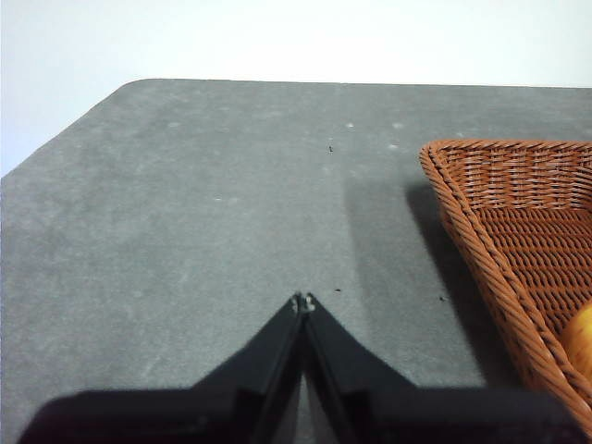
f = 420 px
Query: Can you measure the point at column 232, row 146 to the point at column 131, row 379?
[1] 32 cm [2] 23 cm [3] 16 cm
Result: [1]
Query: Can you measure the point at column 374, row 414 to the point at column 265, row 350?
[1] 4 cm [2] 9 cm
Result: [1]
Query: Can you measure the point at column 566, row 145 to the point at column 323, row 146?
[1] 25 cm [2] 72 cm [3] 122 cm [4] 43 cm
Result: [1]
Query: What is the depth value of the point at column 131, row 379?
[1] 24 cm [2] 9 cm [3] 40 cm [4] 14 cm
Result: [1]
